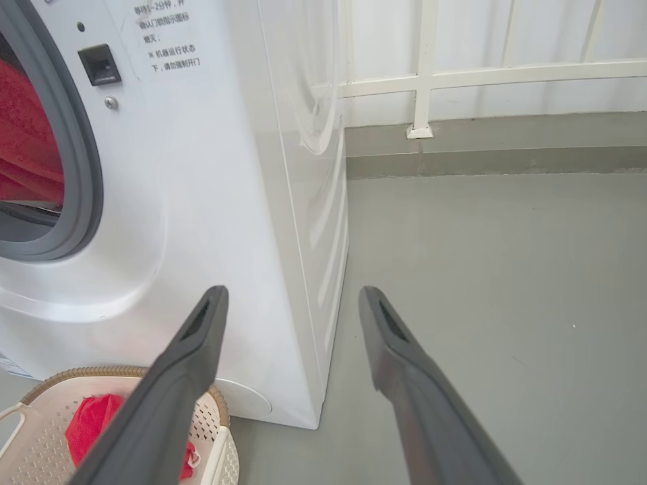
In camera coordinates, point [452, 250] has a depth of 72.2 cm.
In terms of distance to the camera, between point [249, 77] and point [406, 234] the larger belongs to point [406, 234].
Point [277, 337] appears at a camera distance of 31.0 cm.
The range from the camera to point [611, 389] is 47.3 cm.
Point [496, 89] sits 104.3 cm from the camera.
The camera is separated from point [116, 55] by 18.1 cm.
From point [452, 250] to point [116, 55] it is 67.8 cm.
